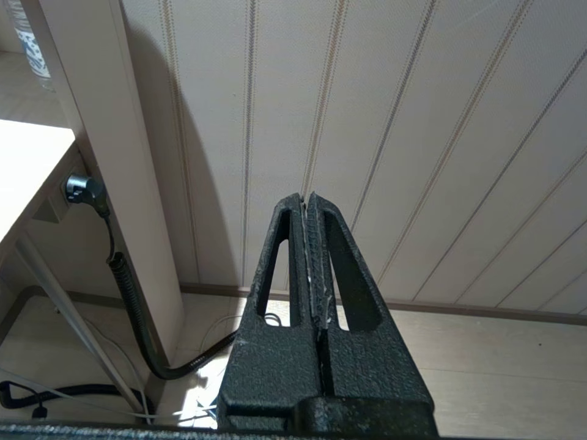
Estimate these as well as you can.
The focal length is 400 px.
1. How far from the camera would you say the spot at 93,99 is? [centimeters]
around 44.2 cm
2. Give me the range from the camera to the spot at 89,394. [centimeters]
around 93.5 cm
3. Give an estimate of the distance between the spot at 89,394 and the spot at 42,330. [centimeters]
around 24.3 cm
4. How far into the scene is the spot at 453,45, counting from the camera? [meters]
around 0.546 m
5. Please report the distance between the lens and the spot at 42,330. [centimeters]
around 102.8 cm
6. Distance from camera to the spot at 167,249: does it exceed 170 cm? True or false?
false
